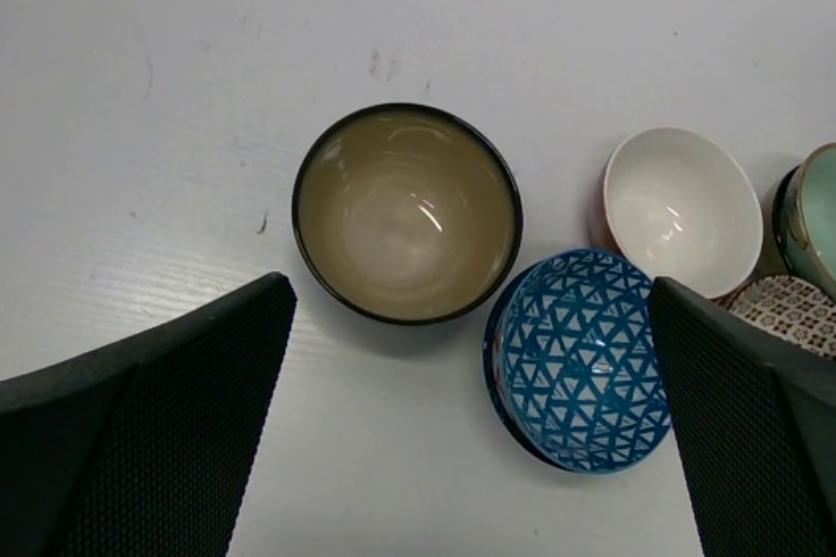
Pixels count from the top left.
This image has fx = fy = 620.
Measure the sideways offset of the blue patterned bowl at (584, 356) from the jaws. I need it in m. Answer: right 0.061
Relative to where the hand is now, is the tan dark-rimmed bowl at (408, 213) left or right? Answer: left
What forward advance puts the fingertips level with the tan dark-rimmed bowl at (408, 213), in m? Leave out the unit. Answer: 0.159
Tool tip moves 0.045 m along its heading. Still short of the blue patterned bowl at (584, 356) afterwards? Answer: yes
